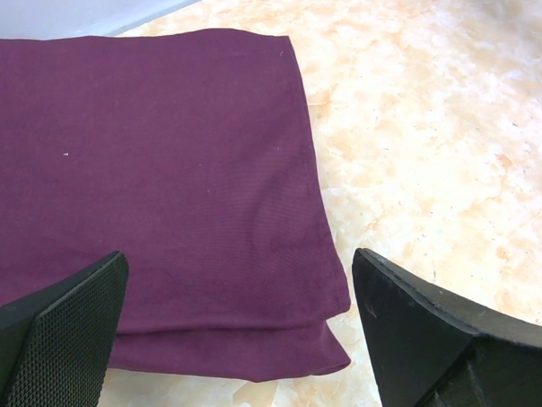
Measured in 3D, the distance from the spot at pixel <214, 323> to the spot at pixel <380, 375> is 149 millimeters.
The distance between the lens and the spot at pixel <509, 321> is 83 millimeters.
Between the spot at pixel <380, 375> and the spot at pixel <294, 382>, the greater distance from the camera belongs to the spot at pixel <294, 382>.
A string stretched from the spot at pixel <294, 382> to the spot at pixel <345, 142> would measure 253 millimeters.
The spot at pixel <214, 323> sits 250 millimeters from the camera.
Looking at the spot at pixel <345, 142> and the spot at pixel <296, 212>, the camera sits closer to the spot at pixel <296, 212>.
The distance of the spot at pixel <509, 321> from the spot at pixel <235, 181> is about 258 millimeters.
